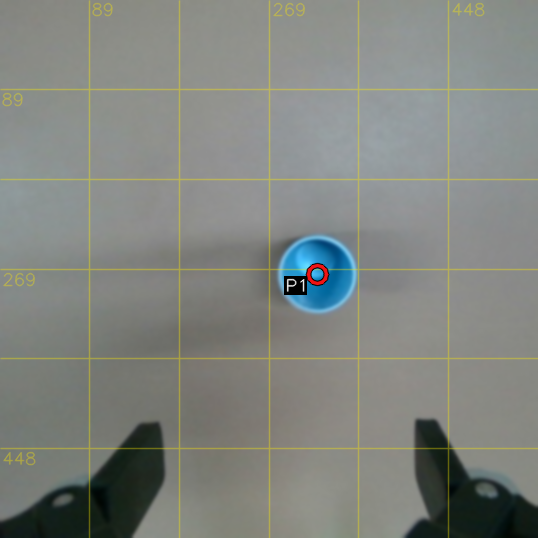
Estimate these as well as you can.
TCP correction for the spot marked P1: Right: 1.4 cm; up: 1.2 cm
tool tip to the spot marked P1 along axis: 37.9 cm
